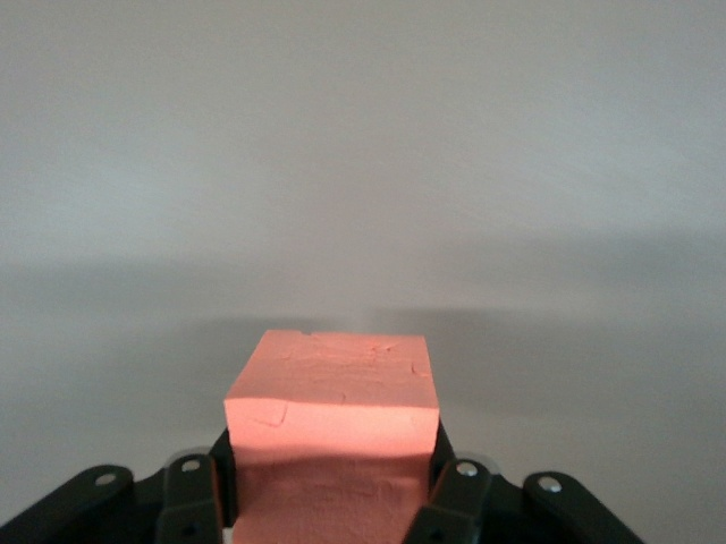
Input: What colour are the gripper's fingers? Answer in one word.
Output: Black
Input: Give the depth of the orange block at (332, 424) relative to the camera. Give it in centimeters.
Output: 12.8
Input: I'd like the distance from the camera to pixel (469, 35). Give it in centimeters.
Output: 25.6
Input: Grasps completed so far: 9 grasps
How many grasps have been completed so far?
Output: 9 grasps have been completed so far.
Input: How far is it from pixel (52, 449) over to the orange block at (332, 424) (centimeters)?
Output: 27.1
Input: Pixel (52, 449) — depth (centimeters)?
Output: 29.4
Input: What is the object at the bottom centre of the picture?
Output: It is a pinkish-red block.
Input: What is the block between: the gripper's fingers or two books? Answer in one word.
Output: Fingers
